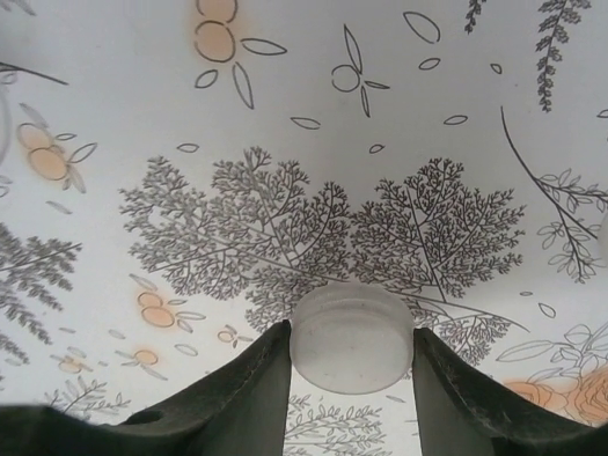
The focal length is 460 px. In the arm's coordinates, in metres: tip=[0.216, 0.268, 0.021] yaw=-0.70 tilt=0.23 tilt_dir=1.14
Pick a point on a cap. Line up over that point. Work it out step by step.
Cap: at (352, 328)
Where the gripper would land: (352, 334)
Error right in the picture ≈ 0.001 m
Error up in the picture ≈ 0.013 m
Picture right, in the arm's axes = (cos(yaw), sin(yaw)) = (cos(-0.70), sin(-0.70)) = (0.765, -0.644)
Picture up, in the arm's axes = (-sin(yaw), cos(yaw)) = (0.644, 0.765)
Move = error right × picture right + error up × picture up = 0.001 × (0.765, -0.644) + 0.013 × (0.644, 0.765) = (0.009, 0.009) m
New position = tip + move = (0.216, 0.268) + (0.009, 0.009) = (0.225, 0.277) m
Length of the move = √(0.009² + 0.009²) = 0.013 m
Lined up already (within 0.02 m)? 0.013 < 0.02, so yes
